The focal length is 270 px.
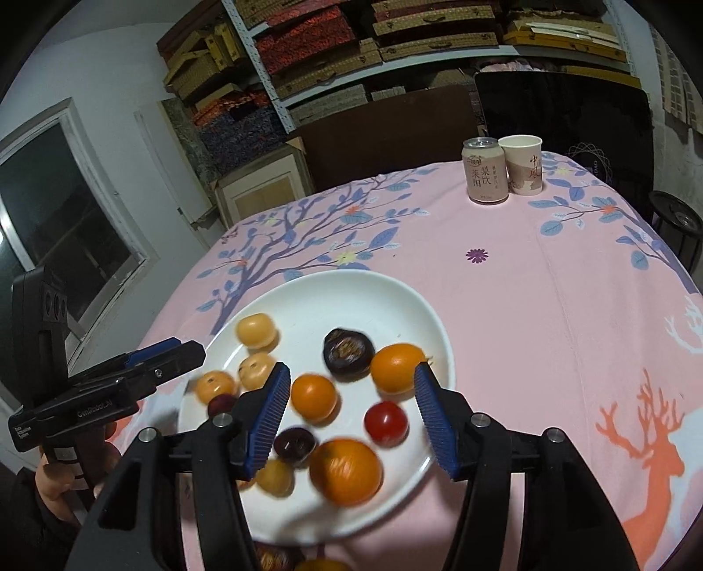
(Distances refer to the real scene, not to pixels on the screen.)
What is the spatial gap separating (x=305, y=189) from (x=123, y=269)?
106.4 centimetres

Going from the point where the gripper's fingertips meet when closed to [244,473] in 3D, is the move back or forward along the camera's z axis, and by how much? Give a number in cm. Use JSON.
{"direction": "back", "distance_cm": 6.9}

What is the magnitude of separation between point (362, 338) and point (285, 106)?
136.0 cm

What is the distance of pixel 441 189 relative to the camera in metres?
0.415

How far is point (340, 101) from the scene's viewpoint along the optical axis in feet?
3.405

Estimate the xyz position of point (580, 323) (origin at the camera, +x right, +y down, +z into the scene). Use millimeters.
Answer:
(194, 21, 170)

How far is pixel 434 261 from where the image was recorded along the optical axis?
0.982 ft

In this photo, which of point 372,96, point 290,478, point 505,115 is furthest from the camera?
point 372,96

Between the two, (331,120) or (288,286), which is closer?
(288,286)

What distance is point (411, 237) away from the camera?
34.9 centimetres

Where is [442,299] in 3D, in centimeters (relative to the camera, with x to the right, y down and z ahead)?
(8.7, 0.0, 25.5)

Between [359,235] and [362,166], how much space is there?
949 millimetres

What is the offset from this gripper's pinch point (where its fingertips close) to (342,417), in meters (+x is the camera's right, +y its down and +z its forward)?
(-0.010, 0.055, 0.065)

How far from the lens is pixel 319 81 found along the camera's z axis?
942 millimetres

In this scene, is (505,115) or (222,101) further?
(222,101)

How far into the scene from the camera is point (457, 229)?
1.076 feet

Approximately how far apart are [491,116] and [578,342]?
1085 mm

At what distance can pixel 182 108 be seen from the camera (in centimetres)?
111.3

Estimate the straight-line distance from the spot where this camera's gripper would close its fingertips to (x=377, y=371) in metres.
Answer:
0.059

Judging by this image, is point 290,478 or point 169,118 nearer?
point 290,478

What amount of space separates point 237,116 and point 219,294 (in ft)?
4.709

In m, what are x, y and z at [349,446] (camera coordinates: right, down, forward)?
(-0.003, 0.085, 0.140)

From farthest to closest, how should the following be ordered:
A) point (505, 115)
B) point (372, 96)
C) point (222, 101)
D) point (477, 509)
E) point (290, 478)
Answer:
point (222, 101)
point (372, 96)
point (505, 115)
point (290, 478)
point (477, 509)

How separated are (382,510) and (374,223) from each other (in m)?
0.374

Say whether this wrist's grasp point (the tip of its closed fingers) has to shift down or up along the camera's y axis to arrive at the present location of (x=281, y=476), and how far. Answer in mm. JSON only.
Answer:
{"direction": "down", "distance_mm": 86}

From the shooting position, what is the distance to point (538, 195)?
1.044 ft

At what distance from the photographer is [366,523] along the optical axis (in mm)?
109
